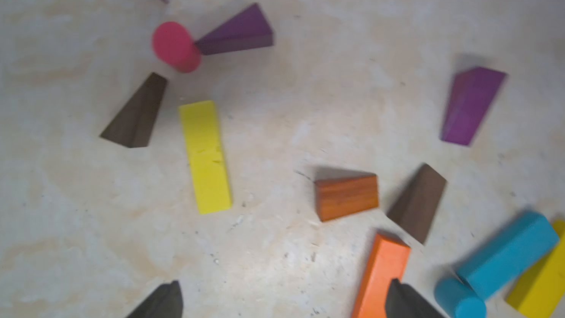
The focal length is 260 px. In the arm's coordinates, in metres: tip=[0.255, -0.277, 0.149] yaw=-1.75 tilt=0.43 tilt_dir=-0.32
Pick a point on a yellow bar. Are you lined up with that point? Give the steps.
Yellow bar: at (200, 122)
Going straight down, the gripper lands at: (266, 199)
Error right in the image ≈ -0.056 m
Error up in the image ≈ 0.065 m
Image right, in the arm's axes = (cos(yaw), sin(yaw)) = (cos(-1.75), sin(-1.75)) = (-0.178, -0.984)
Image up, in the arm's axes = (-sin(yaw), cos(yaw)) = (0.984, -0.178)
Move = error right × image right + error up × image up = -0.056 × (-0.178, -0.984) + 0.065 × (0.984, -0.178) = (0.074, 0.044) m
Goal = tip + move = (0.255, -0.277) + (0.074, 0.044) = (0.329, -0.233) m
Distance to move = √(0.074² + 0.044²) = 0.086 m
Lined up (within 0.02 m)? 0.086 ≥ 0.02, so no
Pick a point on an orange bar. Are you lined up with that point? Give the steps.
Orange bar: at (391, 252)
Going straight down, the gripper lands at: (266, 199)
Error right in the image ≈ 0.107 m
Error up in the image ≈ -0.043 m
Image right, in the arm's axes = (cos(yaw), sin(yaw)) = (cos(-1.75), sin(-1.75)) = (-0.178, -0.984)
Image up, in the arm's axes = (-sin(yaw), cos(yaw)) = (0.984, -0.178)
Move = error right × image right + error up × image up = 0.107 × (-0.178, -0.984) + (-0.043) × (0.984, -0.178) = (-0.061, -0.098) m
Goal = tip + move = (0.255, -0.277) + (-0.061, -0.098) = (0.194, -0.375) m
Distance to move = √((-0.061)² + (-0.098)²) = 0.115 m
Lined up (within 0.02 m)? 0.115 ≥ 0.02, so no
